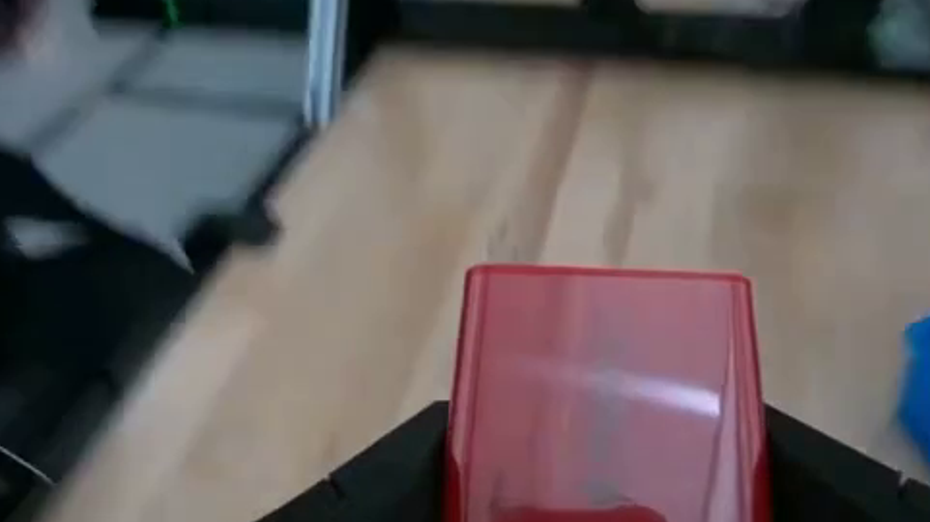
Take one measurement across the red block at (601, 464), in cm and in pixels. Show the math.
Actual size ≈ 4.1 cm
Edges: (445, 464), (764, 464)
Apparent size = 764 - 445 = 319 px
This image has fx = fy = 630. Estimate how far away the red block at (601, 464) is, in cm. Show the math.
Distance from the camera = focal length * actual size / apparent size = 630 * 4.1 / 319 = 8.1 cm
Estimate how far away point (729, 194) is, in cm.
38.2
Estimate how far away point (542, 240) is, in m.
0.363
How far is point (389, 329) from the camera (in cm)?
32.6
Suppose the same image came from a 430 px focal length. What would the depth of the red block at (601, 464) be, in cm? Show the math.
Distance from the camera = focal length * actual size / apparent size = 430 * 4.1 / 319 = 5.5 cm
